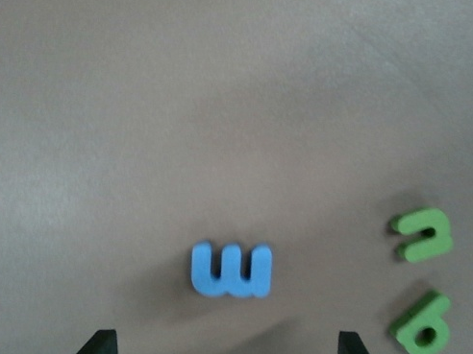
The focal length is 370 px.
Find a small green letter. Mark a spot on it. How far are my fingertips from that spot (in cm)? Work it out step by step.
Where the fingertips would meet: at (227, 352), depth ~ 16.4 cm
Small green letter: at (422, 330), depth ~ 19.0 cm
Forward = object depth - fingertip depth = 19.0 - 16.4 = 2.6 cm
Right of the fingertips ~ 9.8 cm
Down from the fingertips ~ -0.2 cm
Total distance = sqrt(forward**2 + right**2 + down**2) = sqrt(2.6**2 + 9.8**2 + (-0.2)**2) = 10.1 cm
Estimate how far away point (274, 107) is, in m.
0.166
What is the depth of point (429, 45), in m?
0.166
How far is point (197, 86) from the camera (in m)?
0.162
